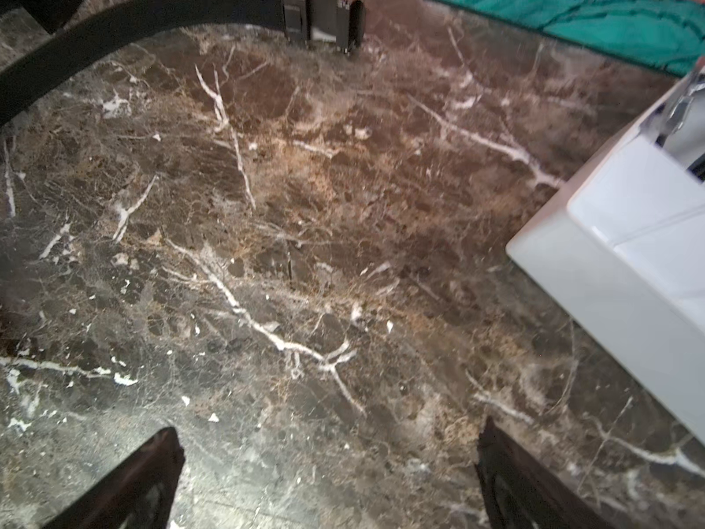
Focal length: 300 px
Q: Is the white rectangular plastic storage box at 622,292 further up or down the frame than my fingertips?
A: Up
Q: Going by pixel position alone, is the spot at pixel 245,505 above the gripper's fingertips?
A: No
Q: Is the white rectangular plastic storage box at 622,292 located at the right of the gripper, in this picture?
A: Yes
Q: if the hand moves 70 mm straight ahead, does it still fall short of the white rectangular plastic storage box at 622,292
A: Yes
